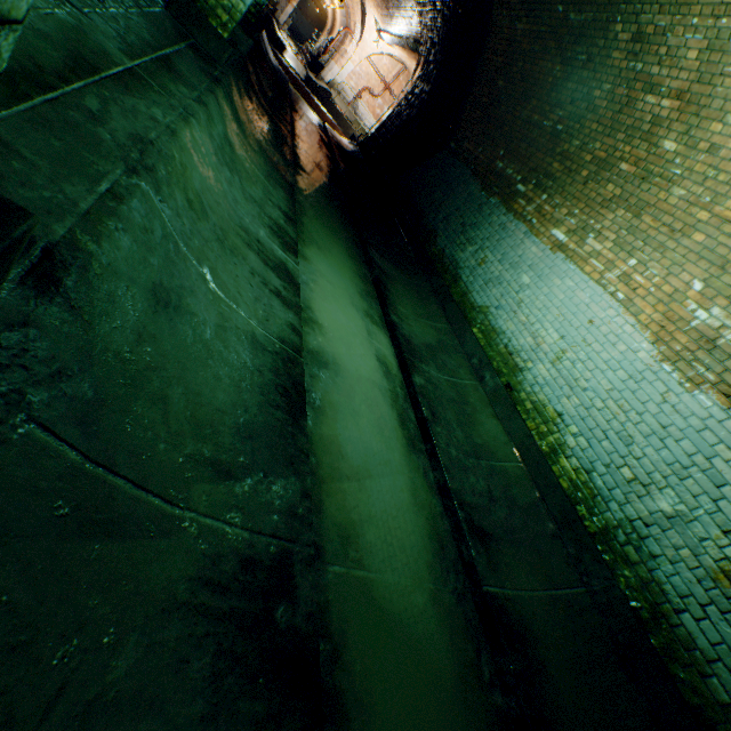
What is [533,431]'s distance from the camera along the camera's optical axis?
4.42 m

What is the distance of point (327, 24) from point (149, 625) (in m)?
55.1

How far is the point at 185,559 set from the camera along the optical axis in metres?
1.15

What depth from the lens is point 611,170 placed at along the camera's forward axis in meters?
5.19

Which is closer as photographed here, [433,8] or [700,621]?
[700,621]

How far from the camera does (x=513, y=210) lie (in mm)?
6449

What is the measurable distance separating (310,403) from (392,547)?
3.47 ft

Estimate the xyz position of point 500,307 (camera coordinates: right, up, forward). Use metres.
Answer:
(2.09, 0.89, 5.64)

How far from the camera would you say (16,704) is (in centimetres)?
68

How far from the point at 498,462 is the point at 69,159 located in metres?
4.15

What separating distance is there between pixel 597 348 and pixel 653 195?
6.96 feet

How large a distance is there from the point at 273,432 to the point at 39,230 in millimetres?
1182

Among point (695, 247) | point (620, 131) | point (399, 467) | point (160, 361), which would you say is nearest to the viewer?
point (160, 361)

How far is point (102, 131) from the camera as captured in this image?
5.30 ft

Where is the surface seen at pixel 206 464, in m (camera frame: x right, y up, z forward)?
(-0.61, -0.38, 1.40)

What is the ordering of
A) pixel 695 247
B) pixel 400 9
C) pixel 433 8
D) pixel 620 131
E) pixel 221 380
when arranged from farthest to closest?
pixel 400 9
pixel 433 8
pixel 620 131
pixel 695 247
pixel 221 380

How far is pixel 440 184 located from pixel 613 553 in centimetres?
795

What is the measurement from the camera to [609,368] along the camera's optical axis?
4.17m

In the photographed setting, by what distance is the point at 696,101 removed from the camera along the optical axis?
420 cm

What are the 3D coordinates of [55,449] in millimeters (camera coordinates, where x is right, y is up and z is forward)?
(-752, -204, 887)

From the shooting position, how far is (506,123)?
759 centimetres

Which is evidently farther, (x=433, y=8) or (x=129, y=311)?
(x=433, y=8)

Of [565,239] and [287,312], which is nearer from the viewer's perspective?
[287,312]
